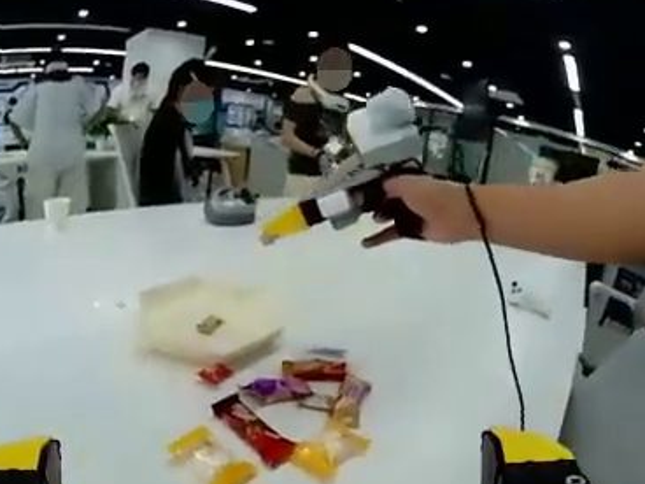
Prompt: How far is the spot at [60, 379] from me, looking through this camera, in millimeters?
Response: 323 mm

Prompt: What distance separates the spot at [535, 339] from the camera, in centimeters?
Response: 64.7 cm

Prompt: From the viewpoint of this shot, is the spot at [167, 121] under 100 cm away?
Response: no

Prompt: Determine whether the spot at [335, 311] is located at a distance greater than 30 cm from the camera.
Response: yes

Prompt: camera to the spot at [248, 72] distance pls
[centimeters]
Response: 538.4 cm

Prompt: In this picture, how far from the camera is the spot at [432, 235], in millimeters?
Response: 384 mm

